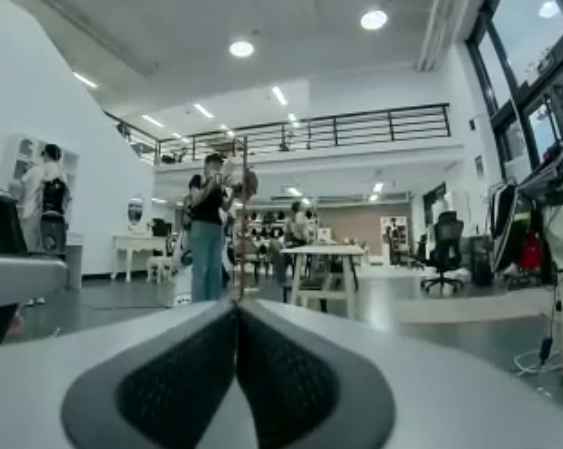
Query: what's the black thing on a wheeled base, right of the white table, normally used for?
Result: It's an office chair, used for sitting at a desk.
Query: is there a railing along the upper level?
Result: Yes, there is.
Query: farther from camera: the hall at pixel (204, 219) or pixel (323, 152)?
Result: pixel (323, 152)
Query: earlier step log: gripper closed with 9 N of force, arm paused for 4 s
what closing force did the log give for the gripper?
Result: The log gave a closing force of 9 N.
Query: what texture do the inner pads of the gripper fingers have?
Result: A fine grid of small bumps or dimples.
